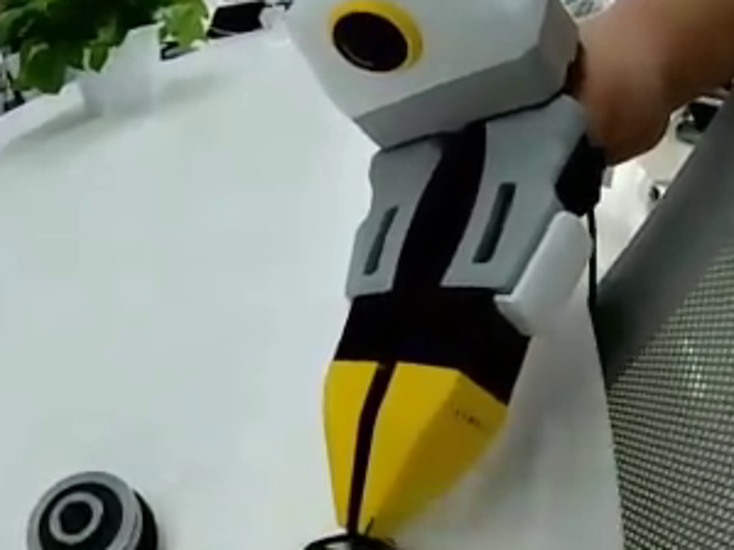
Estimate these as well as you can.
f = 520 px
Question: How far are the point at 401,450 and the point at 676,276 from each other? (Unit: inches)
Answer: 6.8

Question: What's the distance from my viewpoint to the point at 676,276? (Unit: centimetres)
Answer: 21.8

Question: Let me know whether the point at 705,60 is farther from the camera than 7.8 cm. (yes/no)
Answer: Yes.

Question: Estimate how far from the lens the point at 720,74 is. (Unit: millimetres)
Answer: 195

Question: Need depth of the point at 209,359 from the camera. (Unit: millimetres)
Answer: 224

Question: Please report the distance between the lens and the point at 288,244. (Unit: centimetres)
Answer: 30.9

